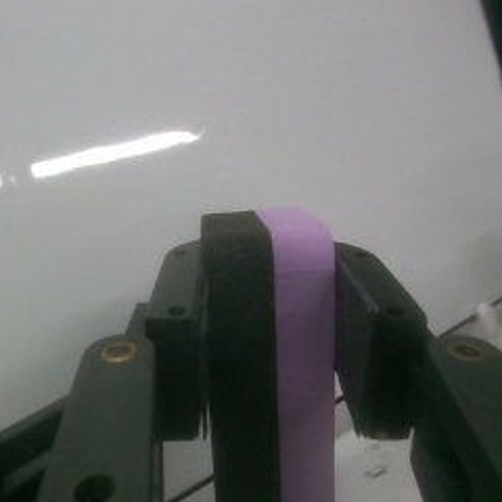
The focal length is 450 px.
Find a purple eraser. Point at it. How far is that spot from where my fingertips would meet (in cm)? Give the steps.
Where the fingertips would meet: pixel (265, 277), depth: about 11.2 cm
Purple eraser: pixel (300, 235), depth: about 9.3 cm
Ahead = object depth - fingertip depth = 9.3 - 11.2 = -1.9 cm
Right of the fingertips: about 0.5 cm
Down from the fingertips: about -1.0 cm
Straight-line distance = sqrt(ahead^2 + right^2 + down^2) = sqrt((-1.9)^2 + 0.5^2 + (-1.0)^2) = 2.2 cm
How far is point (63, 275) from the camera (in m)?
0.175
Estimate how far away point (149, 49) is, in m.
0.202
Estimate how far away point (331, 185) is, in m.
0.241
